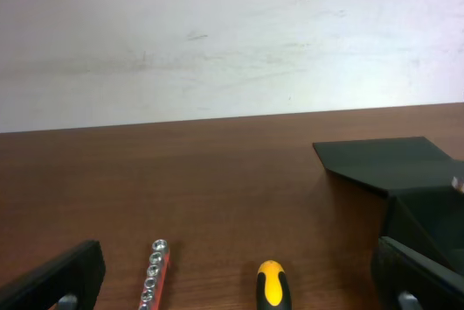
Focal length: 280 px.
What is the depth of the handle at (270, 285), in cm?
24.3
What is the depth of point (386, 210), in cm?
26.2
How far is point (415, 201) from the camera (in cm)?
25.6
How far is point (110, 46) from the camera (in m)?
0.52
